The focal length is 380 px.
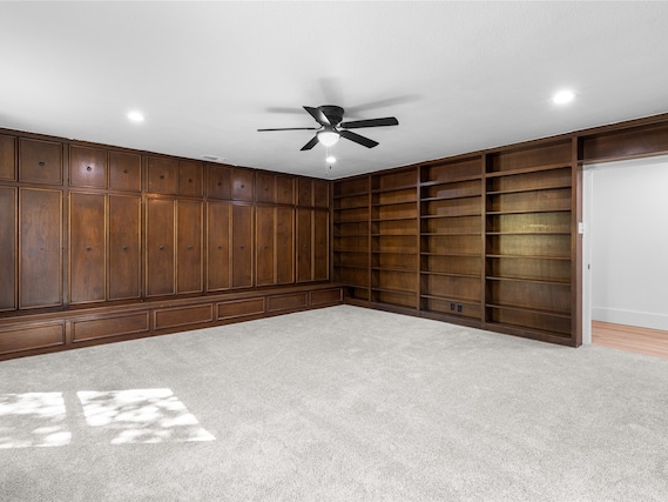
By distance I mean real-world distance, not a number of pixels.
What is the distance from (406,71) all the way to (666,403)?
322 centimetres

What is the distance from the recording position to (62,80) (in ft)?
9.59

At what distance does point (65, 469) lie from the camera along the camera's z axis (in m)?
2.03

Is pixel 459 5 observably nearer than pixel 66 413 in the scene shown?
Yes

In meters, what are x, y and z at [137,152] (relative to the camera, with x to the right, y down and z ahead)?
(-2.75, -1.38, 5.23)

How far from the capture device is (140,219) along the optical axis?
5.28m

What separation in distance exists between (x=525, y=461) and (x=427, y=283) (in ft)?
14.3

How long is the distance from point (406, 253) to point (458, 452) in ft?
15.1

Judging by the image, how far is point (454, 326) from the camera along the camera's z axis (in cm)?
566

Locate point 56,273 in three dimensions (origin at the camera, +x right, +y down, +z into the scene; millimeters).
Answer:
(-3427, 275, 4584)

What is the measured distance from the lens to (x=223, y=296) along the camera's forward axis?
5.72 m

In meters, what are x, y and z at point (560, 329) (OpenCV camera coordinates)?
(2.90, 1.01, 4.94)

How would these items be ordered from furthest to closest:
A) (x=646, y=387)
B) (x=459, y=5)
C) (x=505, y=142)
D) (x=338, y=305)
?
(x=338, y=305) → (x=505, y=142) → (x=646, y=387) → (x=459, y=5)

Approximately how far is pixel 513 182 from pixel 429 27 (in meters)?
3.66

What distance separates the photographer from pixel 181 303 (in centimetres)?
519

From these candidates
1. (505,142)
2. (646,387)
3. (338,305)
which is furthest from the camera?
(338,305)

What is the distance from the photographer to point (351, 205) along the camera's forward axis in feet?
25.0

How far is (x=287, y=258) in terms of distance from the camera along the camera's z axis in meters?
7.08

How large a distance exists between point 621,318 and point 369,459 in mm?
5605

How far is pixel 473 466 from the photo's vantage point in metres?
2.11

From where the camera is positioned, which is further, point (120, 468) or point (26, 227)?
point (26, 227)

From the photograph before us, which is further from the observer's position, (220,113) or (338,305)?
(338,305)

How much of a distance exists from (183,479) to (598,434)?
2.55m
